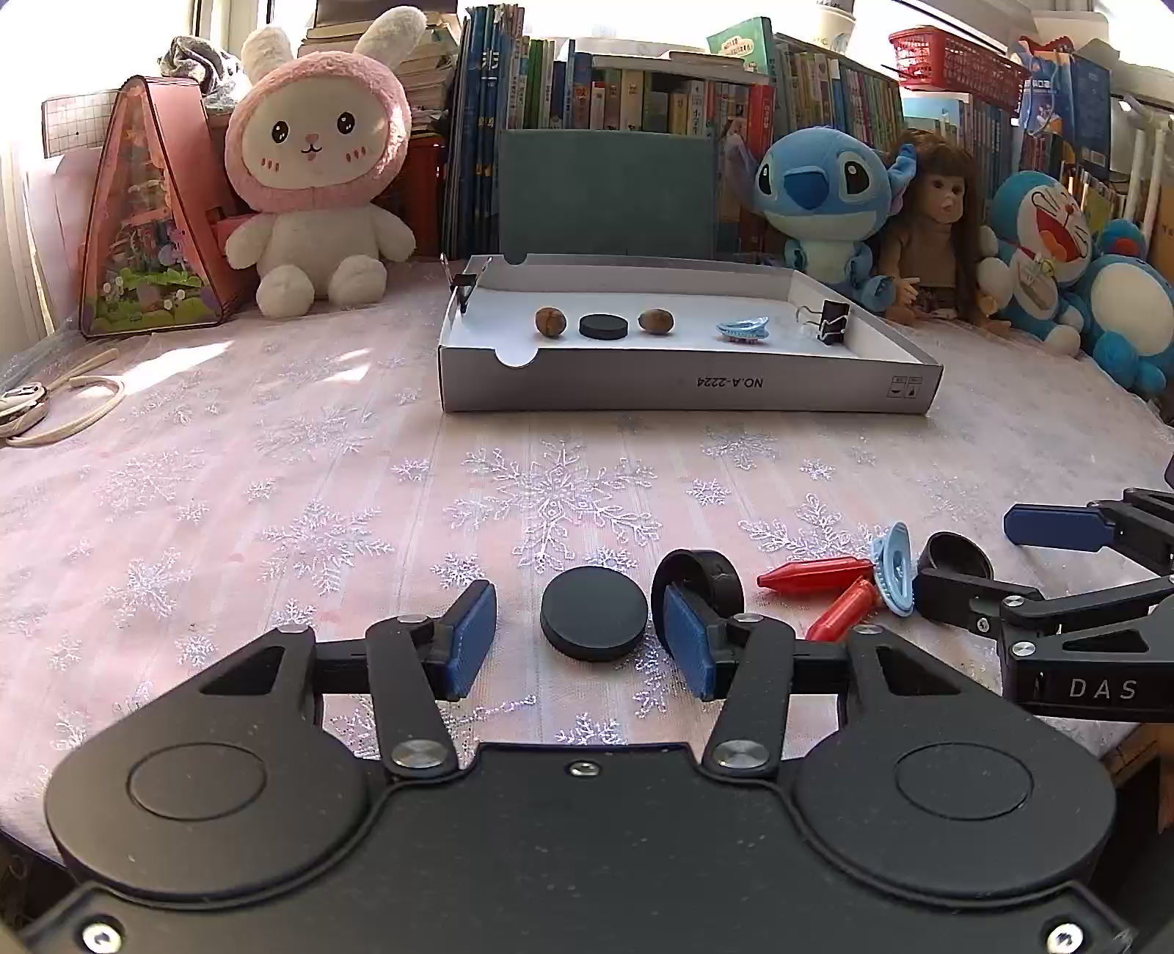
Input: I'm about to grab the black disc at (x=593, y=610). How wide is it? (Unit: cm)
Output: Around 3.2 centimetres, I'd say.
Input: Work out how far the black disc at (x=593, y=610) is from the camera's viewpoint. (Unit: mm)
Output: Depth: 159 millimetres.
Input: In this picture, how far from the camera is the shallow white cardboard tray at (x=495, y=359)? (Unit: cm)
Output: The shallow white cardboard tray at (x=495, y=359) sits about 25.6 centimetres away.
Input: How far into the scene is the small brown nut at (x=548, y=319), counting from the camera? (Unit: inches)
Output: That's 13.8 inches.
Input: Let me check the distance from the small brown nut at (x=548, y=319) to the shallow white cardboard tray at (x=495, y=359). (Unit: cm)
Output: I'd say 10.6 centimetres.
